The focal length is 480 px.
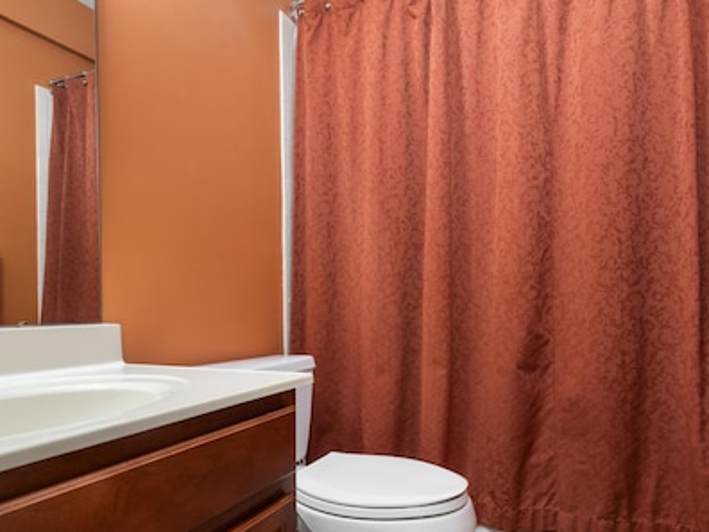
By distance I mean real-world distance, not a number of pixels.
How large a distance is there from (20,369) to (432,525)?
2.92ft

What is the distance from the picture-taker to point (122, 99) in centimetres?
124

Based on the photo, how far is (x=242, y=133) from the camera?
1.63 meters

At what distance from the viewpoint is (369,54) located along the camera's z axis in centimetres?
172

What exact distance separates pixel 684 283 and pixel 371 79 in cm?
118

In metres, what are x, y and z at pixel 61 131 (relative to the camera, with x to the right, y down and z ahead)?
(-0.62, -0.28, 1.10)

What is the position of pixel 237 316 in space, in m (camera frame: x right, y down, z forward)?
(-0.36, 0.16, 1.55)

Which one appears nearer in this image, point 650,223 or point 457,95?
point 650,223

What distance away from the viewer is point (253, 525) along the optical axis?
0.73 m

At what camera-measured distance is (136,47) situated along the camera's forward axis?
1.29 m

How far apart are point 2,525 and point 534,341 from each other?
1.32m

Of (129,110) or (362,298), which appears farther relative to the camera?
(362,298)

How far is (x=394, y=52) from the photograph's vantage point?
1688 millimetres

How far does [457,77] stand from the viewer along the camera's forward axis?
5.33ft

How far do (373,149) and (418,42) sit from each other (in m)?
0.39

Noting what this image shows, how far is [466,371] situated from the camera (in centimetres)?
153

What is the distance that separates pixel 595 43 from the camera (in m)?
1.41

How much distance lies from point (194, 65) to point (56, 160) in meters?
0.53

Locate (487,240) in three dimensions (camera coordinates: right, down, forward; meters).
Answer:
(0.43, -0.08, 1.52)

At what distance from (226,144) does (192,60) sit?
24 cm

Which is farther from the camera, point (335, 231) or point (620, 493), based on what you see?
point (335, 231)
